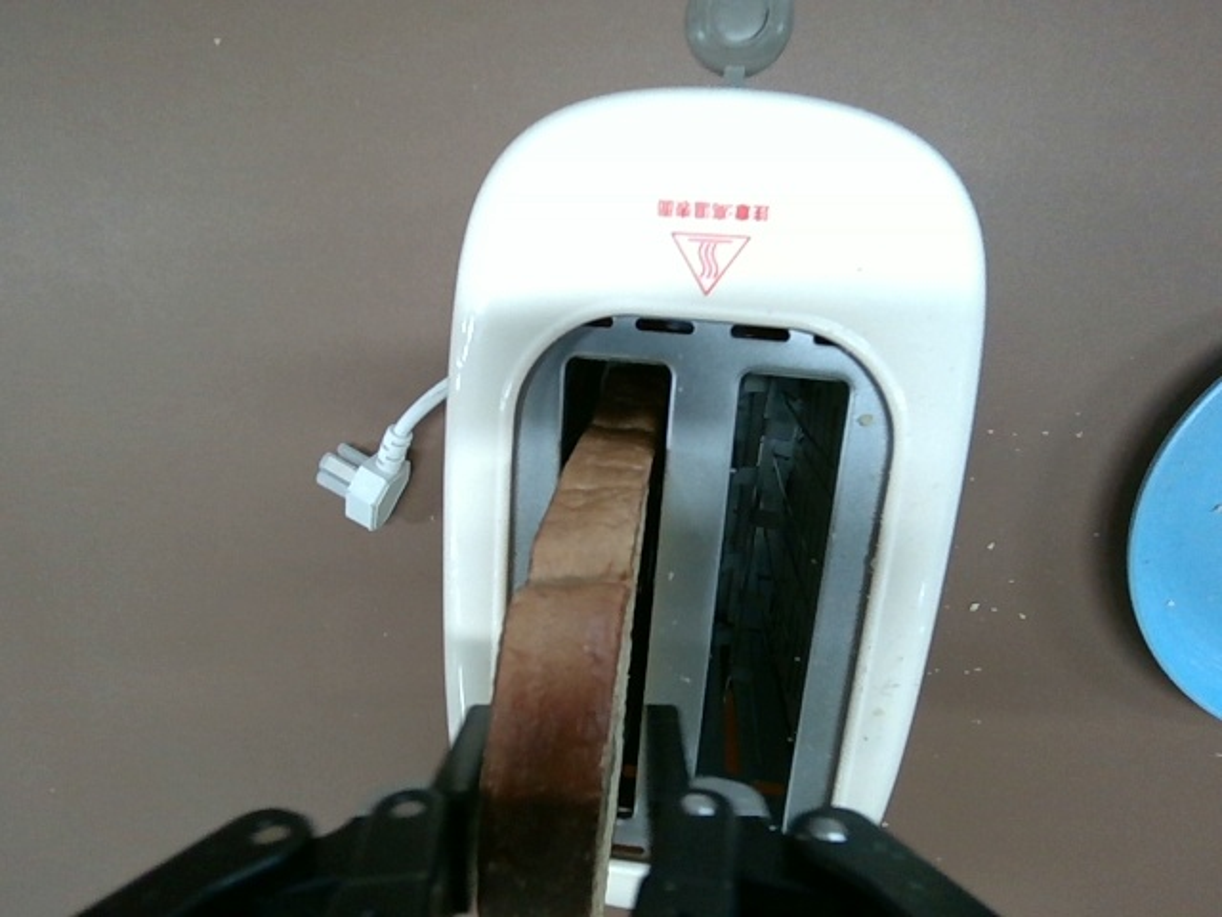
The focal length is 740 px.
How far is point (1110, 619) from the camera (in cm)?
33.7
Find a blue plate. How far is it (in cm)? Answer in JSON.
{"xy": [1177, 516], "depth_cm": 31.4}
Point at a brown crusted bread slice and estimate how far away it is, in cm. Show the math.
Position in the image: (548, 774)
Edge pixels: (503, 634), (627, 650)
Span in the image = sqrt((627 - 503)^2 + (650 - 634)^2) = 125 px
True span ≈ 2.0 cm
Depth = focal length * true span / span in the image = 740 * 2.0 / 125 = 11.8 cm
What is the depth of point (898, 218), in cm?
15.8
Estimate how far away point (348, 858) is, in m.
0.106
